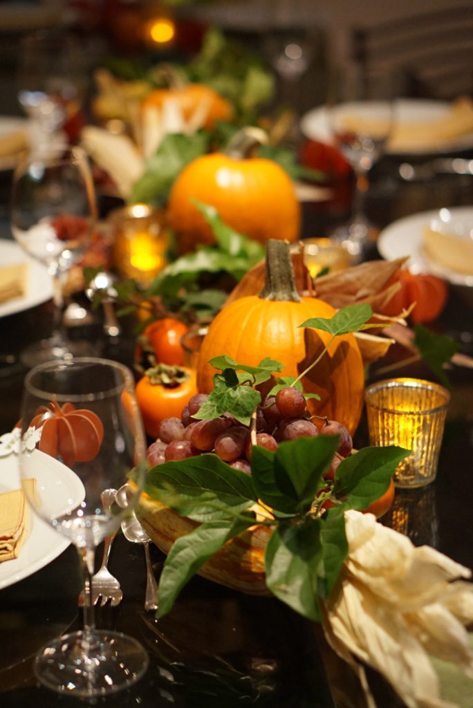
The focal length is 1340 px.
Query: Judging by the image, how wide do you think the mercury glass votive holder at (x=409, y=424) is, in inches?
Result: 2.2 in
Query: Would you mind estimating how wide the orange pumpkin at (x=288, y=342) is, in inches?
Result: 4.5 in
Query: what is distance of the bunch of red grapes to the camera
Report lengths in inches.
Result: 32.6 in
Query: How far from the camera would you say the mercury glass votive holder at (x=409, y=424) is, in inches?
Result: 36.8 in
